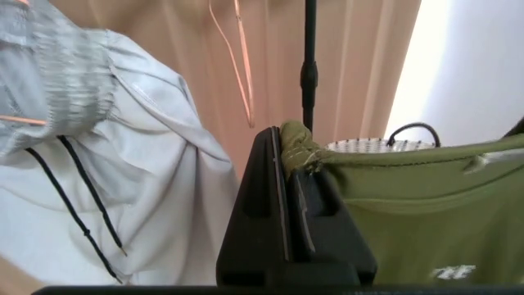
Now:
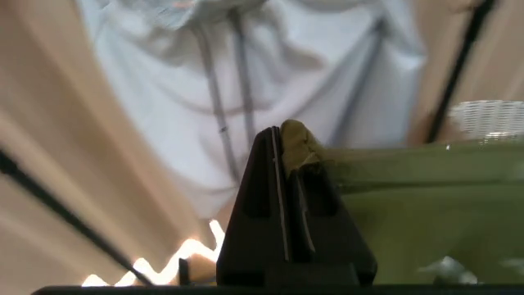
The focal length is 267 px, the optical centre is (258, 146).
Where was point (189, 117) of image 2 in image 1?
[49, 222]
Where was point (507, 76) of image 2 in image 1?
[349, 119]
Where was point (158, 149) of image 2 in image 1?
[10, 267]
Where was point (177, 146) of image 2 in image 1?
[37, 257]
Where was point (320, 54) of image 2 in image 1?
[150, 168]
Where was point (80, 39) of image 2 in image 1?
out of view
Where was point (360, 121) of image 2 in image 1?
[208, 210]
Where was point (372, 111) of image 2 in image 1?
[213, 202]
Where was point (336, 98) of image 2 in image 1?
[180, 197]
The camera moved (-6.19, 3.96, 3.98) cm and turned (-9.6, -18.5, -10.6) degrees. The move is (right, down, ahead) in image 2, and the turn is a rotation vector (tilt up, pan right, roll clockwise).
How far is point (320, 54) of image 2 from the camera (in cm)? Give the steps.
In image 1: (150, 168)
Lens distortion: small
With the camera's turn undone = (150, 168) rotated by (9.6, 18.5, 10.6) degrees = (243, 112)
Shift in x = 243 - 320 = -77 px
Pixels from centre = 243 - 258 = -15 px
Depth = (focal length · move right - pixels from centre · move ahead) / shift = (267 · (-6.19) - (-15) · 3.98) / (-77) = (-1652.73 - (-59.7)) / (-77) = -1593.03 / (-77) = 20.7 cm
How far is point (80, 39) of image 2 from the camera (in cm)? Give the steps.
In image 1: out of view, so can't triangulate
Depth ≈ 41.3 cm
